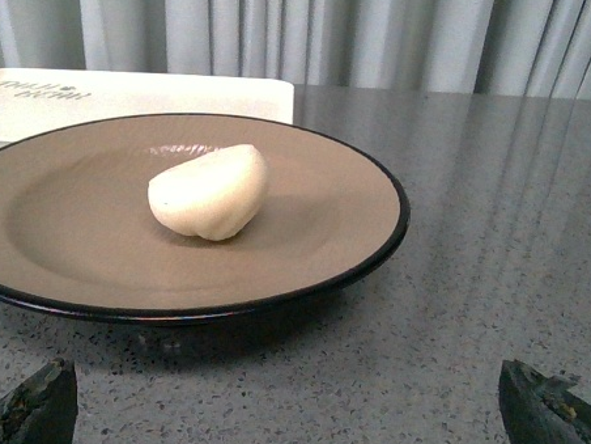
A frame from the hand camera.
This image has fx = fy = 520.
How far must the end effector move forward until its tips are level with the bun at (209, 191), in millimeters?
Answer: 139
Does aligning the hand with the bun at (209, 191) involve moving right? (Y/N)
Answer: N
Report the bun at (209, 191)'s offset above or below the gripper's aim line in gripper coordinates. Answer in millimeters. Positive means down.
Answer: 21
